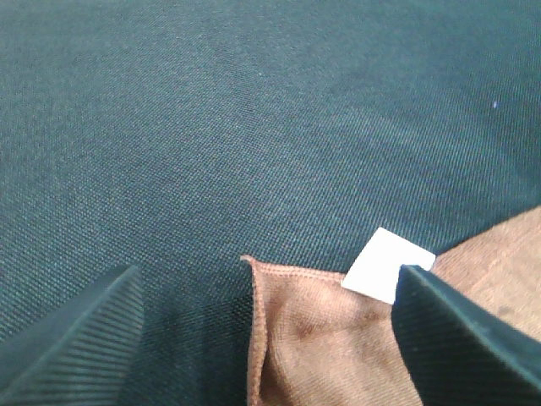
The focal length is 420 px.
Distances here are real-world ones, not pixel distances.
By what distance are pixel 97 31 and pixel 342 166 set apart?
0.169 meters

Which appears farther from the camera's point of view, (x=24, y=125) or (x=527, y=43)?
(x=527, y=43)

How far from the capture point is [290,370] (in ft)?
0.503

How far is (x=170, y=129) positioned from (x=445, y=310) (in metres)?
0.164

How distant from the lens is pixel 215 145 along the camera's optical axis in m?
0.216

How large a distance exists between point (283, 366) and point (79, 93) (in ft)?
0.564

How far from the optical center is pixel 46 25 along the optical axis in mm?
253

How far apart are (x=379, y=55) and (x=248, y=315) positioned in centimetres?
19.2

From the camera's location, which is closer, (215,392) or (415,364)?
(415,364)

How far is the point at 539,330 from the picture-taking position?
17.9 cm

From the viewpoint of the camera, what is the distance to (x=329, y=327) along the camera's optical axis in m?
0.167

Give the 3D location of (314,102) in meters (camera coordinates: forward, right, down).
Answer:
(0.246, 0.027, -0.048)

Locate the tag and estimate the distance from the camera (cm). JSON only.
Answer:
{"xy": [388, 265], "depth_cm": 19.1}

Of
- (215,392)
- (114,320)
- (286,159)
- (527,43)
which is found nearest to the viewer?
(114,320)

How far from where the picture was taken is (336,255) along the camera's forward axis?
0.194 meters

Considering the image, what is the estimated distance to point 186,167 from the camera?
0.205 metres

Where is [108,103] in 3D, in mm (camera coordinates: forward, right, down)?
(223, -85, -43)

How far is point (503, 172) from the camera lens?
236mm
